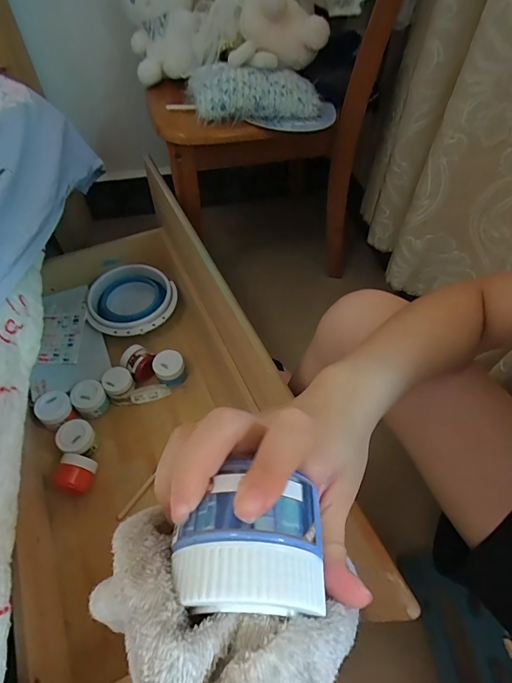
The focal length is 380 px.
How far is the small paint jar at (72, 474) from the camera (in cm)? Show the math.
Opposite edges: (81, 455), (68, 493)
True span ≈ 7.1 cm
Span in the image = √((81 − 68)² + (493 − 455)²) = 40 px
Distance from the camera = focal length × true span ÷ span in the image = 380 × 7.1 ÷ 40 = 67.5 cm
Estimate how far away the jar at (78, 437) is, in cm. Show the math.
Opposite edges: (54, 437), (96, 437)
True span ≈ 7.7 cm
Span in the image = 96 − 54 = 42 px
Distance from the camera = focal length × true span ÷ span in the image = 380 × 7.7 ÷ 42 = 69.7 cm
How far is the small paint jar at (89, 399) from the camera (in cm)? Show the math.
Opposite edges: (70, 399), (108, 399)
True span ≈ 7.6 cm
Span in the image = 108 − 70 = 38 px
Distance from the camera = focal length × true span ÷ span in the image = 380 × 7.6 ÷ 38 = 76.0 cm
